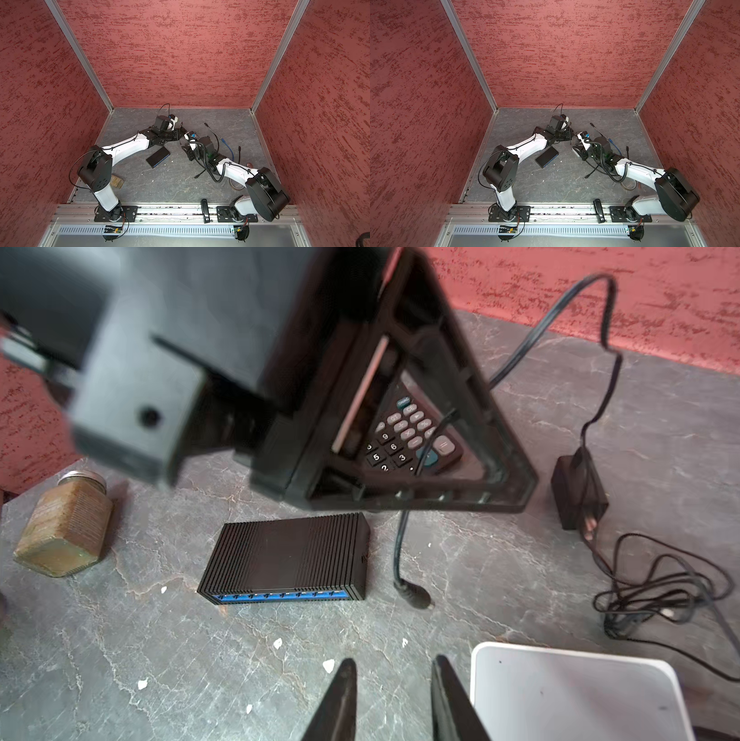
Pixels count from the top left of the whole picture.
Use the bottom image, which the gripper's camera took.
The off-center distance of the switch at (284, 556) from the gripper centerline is 8.8 centimeters to the left.
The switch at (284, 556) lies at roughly 26.4 centimeters from the camera.
